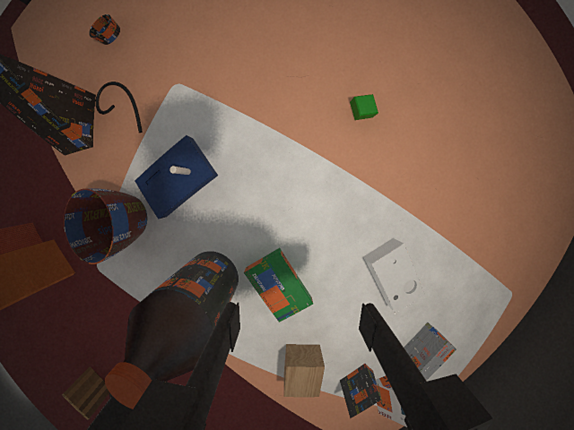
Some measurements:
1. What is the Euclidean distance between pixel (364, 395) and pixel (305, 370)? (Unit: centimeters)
around 9.9 cm
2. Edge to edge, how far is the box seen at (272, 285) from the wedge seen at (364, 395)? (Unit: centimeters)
around 15.2 cm
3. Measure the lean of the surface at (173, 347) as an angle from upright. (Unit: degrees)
around 27 deg
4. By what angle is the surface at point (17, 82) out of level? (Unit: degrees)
around 66 deg
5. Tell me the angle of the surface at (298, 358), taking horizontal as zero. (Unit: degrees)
around 90 deg
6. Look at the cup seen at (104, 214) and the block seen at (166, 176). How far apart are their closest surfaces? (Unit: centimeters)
around 1.4 cm
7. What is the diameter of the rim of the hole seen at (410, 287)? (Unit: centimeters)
around 2.0 cm
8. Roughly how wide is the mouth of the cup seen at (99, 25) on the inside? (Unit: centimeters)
around 4.0 cm
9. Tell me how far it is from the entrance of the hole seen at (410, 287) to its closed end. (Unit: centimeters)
around 0.6 cm
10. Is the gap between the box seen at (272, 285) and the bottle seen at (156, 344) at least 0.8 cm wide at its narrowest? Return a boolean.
true
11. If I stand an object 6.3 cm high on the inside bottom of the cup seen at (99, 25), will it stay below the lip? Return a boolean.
false
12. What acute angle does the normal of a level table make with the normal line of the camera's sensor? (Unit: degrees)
around 6 deg
